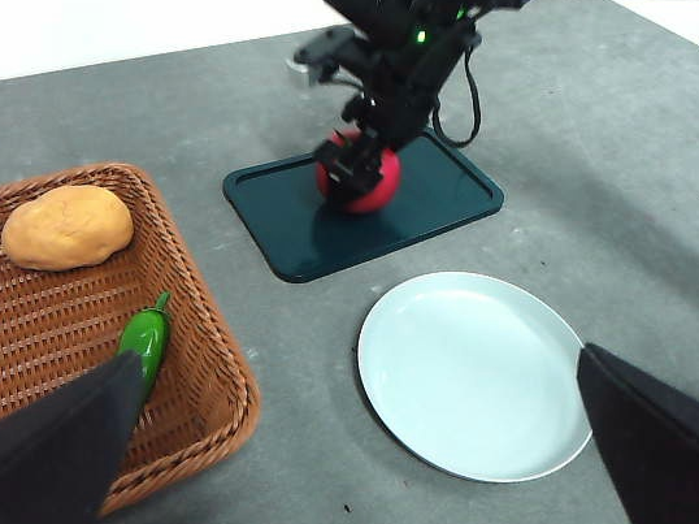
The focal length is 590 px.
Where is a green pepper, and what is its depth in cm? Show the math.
Pixel: (143, 340)
Opposite edges: (120, 337), (164, 350)
Apparent size = sqrt((164 - 120)^2 + (350 - 337)^2) = 46 px
True size: about 3.1 cm
Distance = focal length * true size / apparent size = 590 * 3.1 / 46 = 39.8 cm
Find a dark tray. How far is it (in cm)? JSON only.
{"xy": [315, 241], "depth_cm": 55.8}
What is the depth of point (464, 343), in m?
0.488
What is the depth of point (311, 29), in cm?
89.7
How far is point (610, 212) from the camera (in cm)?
64.2
